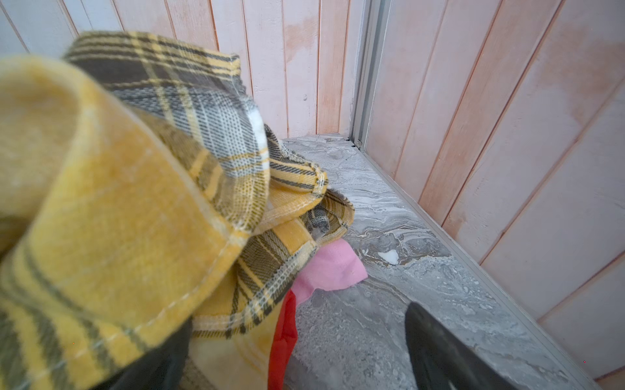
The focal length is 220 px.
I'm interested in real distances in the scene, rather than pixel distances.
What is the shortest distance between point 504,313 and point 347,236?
154mm

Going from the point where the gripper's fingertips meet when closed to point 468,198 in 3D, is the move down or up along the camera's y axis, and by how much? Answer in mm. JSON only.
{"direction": "up", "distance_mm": 42}

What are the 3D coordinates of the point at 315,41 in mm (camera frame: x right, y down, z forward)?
(32, -267, 414)

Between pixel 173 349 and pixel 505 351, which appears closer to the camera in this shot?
pixel 173 349

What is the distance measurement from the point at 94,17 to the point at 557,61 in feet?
1.90

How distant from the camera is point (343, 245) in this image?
0.768 ft

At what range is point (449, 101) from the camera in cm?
30.4

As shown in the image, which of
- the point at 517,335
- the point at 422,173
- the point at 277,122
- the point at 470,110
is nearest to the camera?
the point at 517,335

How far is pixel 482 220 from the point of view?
0.28 meters

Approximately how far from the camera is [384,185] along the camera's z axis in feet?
1.12

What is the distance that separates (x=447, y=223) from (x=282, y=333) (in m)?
0.29

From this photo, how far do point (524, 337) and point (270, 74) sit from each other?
0.47 m

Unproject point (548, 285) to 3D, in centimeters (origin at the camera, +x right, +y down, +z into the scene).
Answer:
(25.9, 9.2, 22.5)

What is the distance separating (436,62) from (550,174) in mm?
194

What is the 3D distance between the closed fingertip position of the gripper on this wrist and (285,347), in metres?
0.08

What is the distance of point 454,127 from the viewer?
11.86 inches

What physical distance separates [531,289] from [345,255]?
21.2 cm

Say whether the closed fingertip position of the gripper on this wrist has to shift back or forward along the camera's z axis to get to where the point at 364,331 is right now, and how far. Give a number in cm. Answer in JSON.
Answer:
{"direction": "forward", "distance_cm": 9.1}

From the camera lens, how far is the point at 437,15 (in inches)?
11.91

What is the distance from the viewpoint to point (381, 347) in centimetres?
17.6

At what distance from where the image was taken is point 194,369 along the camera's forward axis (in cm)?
9.2

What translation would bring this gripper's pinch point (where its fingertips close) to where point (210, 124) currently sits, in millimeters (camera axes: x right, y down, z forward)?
(-35, -76, -5)

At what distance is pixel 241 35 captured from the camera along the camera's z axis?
0.38 metres

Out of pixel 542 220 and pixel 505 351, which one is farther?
pixel 542 220

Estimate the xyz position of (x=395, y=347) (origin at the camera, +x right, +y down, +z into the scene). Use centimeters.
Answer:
(7.9, 11.9, 17.6)

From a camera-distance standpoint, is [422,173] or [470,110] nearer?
[470,110]

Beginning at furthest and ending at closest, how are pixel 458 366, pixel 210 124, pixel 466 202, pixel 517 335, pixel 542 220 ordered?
1. pixel 466 202
2. pixel 542 220
3. pixel 517 335
4. pixel 210 124
5. pixel 458 366
